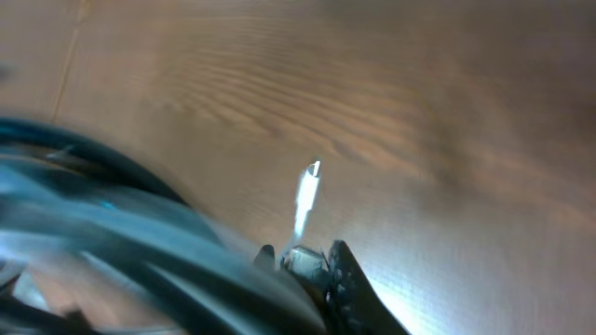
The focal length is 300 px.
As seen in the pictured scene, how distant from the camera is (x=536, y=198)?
0.20m

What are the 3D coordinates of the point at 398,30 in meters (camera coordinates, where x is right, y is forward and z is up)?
(0.091, 0.266, 0.120)

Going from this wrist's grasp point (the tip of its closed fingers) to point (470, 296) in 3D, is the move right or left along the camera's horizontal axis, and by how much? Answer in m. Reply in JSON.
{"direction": "right", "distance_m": 0.123}

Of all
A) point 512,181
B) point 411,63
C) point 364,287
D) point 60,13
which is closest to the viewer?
point 364,287

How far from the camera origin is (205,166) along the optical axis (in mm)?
386

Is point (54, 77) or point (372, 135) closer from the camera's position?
point (372, 135)

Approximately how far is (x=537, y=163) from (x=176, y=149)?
1.316ft

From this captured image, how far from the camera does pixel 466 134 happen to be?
22.5 cm

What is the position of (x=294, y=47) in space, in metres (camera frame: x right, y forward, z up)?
(-0.001, 0.330, 0.129)

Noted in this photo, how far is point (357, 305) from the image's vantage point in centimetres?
6.5

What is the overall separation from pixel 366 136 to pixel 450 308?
148mm

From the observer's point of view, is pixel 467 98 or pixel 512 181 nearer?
pixel 512 181

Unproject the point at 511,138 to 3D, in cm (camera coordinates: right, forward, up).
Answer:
(15.1, 20.8, 1.9)

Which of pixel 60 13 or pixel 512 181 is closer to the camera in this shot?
pixel 512 181

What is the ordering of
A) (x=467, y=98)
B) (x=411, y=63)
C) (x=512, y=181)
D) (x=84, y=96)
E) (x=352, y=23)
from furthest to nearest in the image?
(x=84, y=96), (x=352, y=23), (x=411, y=63), (x=467, y=98), (x=512, y=181)

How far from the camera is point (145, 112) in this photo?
0.49 meters

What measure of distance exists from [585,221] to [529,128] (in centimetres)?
6.5

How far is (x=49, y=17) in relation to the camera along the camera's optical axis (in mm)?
677

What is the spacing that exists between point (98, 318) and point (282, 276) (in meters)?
0.54

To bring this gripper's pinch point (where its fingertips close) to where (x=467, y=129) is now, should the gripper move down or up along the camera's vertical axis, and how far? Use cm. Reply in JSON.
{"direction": "up", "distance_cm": 6.2}

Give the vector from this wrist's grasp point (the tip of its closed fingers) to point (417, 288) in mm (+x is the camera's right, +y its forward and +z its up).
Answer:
(93, 134, -58)

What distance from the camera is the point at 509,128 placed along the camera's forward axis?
21.0 centimetres

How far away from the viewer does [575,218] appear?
0.18m

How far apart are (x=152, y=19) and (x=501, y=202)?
1.887 feet

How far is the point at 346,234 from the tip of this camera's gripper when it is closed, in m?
0.18

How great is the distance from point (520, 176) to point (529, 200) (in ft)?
0.06

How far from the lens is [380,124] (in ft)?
0.86
